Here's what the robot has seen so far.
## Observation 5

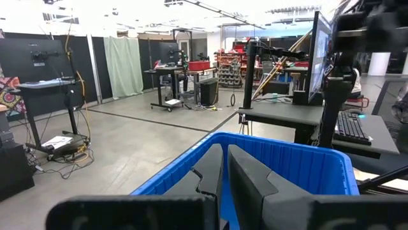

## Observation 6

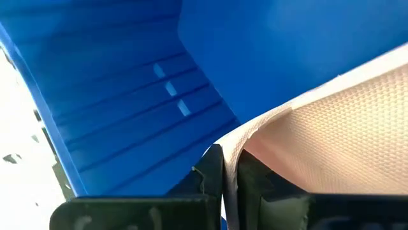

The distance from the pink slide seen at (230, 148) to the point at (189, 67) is 0.23 m.
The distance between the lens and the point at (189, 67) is 0.30 m.
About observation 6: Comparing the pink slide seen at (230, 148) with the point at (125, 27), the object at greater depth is the point at (125, 27).
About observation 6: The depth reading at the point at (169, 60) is 0.29 m.
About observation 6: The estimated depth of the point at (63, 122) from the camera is 0.23 m.
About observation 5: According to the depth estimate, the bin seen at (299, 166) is 0.67 m from the camera.
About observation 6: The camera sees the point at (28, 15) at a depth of 0.19 m.
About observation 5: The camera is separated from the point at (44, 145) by 3.29 m.
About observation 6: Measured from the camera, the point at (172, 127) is 0.26 m away.
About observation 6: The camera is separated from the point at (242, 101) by 0.27 m.
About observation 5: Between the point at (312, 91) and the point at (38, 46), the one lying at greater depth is the point at (38, 46).
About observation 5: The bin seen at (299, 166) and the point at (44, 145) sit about 3.93 m from each other.
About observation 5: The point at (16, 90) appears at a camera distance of 2.72 m.
